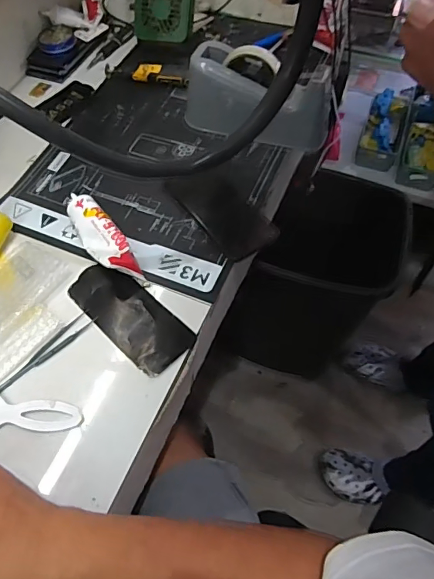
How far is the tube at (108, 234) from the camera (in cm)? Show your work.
Endpoints: (71, 194), (144, 287)
Actual span ≈ 14.9 cm
Span in the image = sqrt((144 - 71)^2 + (287 - 194)^2) = 118 px
Focal length ≈ 460 px
Depth = focal length * actual span / span in the image = 460 * 14.9 / 118 = 58.1 cm
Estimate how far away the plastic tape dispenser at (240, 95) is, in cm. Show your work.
Endpoints: (188, 80), (330, 108)
Actual span ≈ 20.6 cm
Span in the image = sqrt((330 - 188)^2 + (108 - 80)^2) = 145 px
Depth = focal length * actual span / span in the image = 460 * 20.6 / 145 = 65.4 cm
